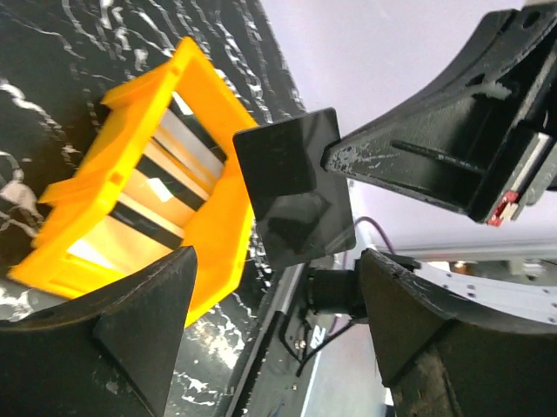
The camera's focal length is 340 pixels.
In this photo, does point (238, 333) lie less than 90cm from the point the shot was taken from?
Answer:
yes
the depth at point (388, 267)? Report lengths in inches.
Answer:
4.6in
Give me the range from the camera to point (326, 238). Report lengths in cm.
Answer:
19.7cm
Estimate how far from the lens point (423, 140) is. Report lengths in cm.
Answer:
17.4cm
